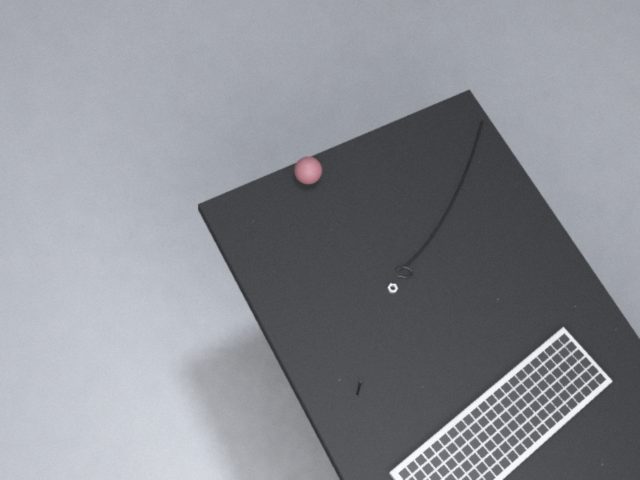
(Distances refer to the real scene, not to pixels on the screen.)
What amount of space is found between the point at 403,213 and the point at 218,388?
90.3 centimetres

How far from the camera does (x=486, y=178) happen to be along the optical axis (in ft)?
5.698

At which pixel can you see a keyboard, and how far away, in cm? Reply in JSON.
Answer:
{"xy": [510, 416], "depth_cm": 152.6}

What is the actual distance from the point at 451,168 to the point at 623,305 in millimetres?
1090

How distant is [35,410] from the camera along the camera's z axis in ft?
7.406

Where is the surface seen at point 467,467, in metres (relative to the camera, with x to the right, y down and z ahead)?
(0.254, 0.392, 1.482)

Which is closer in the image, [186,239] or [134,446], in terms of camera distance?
[134,446]

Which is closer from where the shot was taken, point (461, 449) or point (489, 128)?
point (461, 449)

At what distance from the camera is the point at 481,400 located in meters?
1.535

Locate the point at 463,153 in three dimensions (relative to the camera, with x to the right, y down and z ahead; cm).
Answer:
(29.3, -17.7, 175.5)

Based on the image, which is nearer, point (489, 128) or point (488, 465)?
point (488, 465)

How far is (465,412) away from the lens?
1524 mm

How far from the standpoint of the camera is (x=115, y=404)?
7.497 feet

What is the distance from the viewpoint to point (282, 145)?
8.706 ft

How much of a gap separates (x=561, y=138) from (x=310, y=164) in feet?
4.558

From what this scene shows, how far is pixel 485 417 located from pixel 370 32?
5.511 ft

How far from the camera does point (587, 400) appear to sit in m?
1.556

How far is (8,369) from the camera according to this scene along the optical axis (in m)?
2.293
